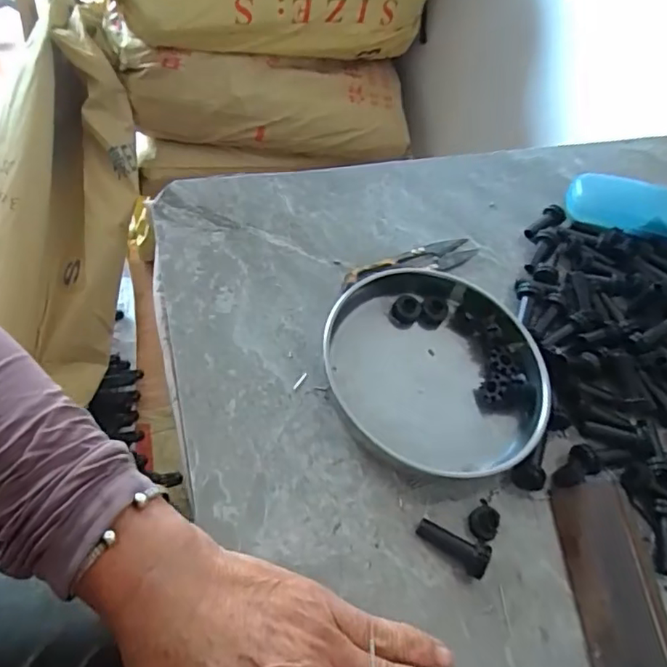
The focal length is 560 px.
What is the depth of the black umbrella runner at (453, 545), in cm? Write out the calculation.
Opposite edges: (415, 530), (489, 562)
True size ~ 4.4 cm
Apparent size = sqrt((489 - 415)**2 + (562 - 530)**2) = 81 px
Distance = focal length * true size / apparent size = 560 * 4.4 / 81 = 30.4 cm
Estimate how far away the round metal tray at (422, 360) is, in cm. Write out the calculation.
Opposite edges: (324, 371), (547, 371)
True size ~ 14.5 cm
Apparent size = 547 - 324 = 223 px
Distance = focal length * true size / apparent size = 560 * 14.5 / 223 = 36.4 cm
